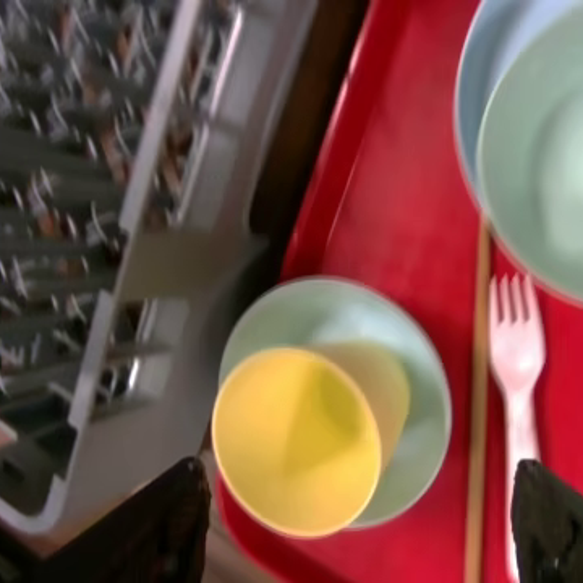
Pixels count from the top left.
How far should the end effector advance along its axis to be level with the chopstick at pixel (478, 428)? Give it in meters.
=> For the fingertips to be even with the chopstick at pixel (478, 428), the arm must advance 0.140 meters.
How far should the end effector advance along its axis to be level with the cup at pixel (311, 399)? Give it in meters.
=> For the fingertips to be even with the cup at pixel (311, 399), the arm must advance 0.122 meters.
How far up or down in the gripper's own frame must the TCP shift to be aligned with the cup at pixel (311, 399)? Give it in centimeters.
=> The up/down offset of the cup at pixel (311, 399) from the tool axis, in the tool frame, is 7.1 centimeters down.
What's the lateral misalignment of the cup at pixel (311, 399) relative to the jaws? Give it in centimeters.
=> The lateral offset of the cup at pixel (311, 399) from the gripper fingertips is 2.2 centimeters left.
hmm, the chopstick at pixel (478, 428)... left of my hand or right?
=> The chopstick at pixel (478, 428) lies to the gripper's right.
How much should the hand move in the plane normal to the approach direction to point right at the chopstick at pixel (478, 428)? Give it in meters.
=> To line the gripper up with the chopstick at pixel (478, 428) in its own frame, it should move 0.059 meters right and 0.101 meters down.
